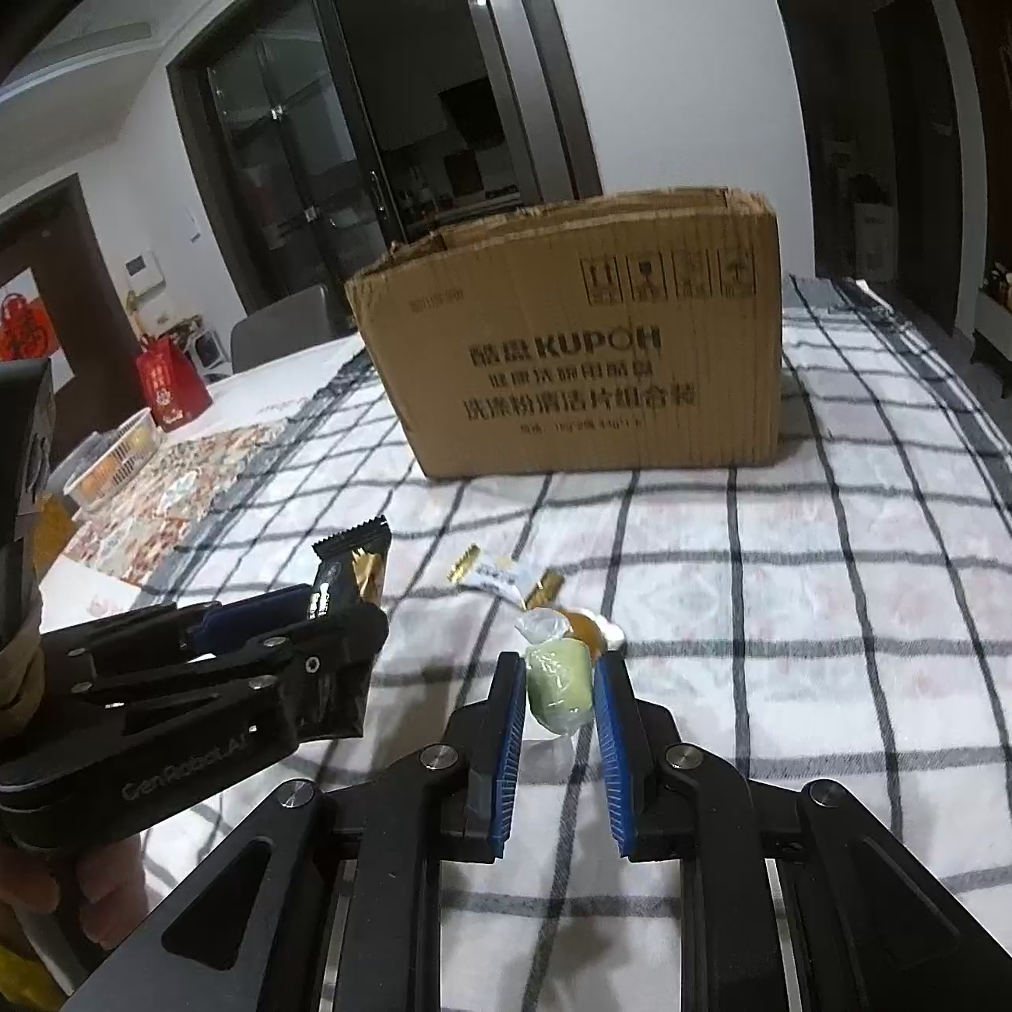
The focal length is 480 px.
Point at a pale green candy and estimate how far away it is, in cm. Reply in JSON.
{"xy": [558, 665], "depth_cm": 12.7}
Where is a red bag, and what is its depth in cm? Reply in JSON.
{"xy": [173, 388], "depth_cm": 68.5}
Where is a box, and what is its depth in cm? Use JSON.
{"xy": [606, 332], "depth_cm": 22.5}
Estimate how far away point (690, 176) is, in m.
1.004
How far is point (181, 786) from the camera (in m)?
0.063
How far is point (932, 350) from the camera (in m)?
0.328
